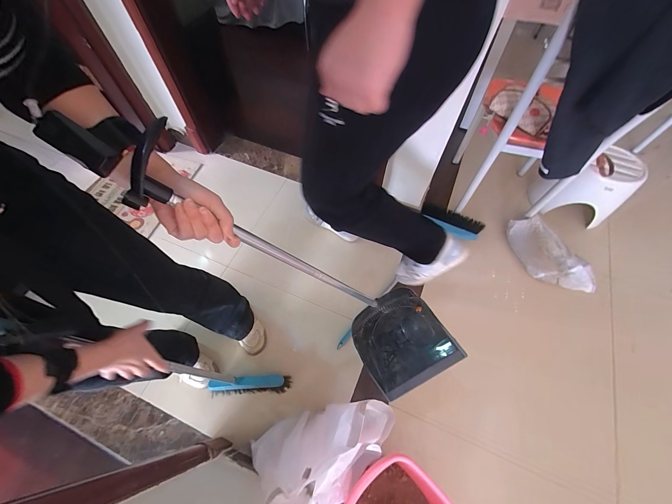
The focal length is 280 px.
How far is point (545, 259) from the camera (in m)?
1.10
